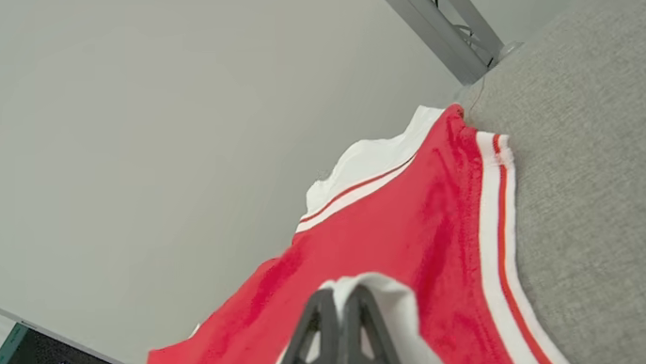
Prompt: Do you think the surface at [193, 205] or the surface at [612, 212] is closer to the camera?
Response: the surface at [612, 212]

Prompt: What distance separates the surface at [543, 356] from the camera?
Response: 0.156 m

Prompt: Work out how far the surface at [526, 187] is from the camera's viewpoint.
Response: 0.222 m

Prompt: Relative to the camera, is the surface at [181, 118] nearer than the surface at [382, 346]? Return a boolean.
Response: false

